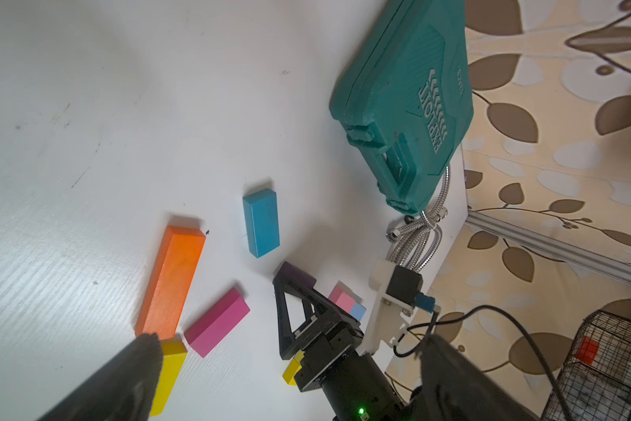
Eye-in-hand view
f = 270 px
camera to the small yellow block at column 173, row 349 distance pls
[m] Number only. 0.238
What is the two-direction offset between the gripper axis and the small yellow block at column 173, row 349? [m] Number only. Count left and up as positive. [0.105, -0.134]
What's the spacing between the jaw tips and the pink block at column 205, row 334? [m] Number only. 0.193
Check whether the end effector's approach axis comes within 0.016 m of the light blue block at column 260, row 203. True or false? false
How far is it from the fingertips to the long orange block at column 181, row 248? [m] Number only. 0.141
if the hand moves 0.06 m straight ahead, does it still fall short of the light blue block at column 260, row 203
True or false? true
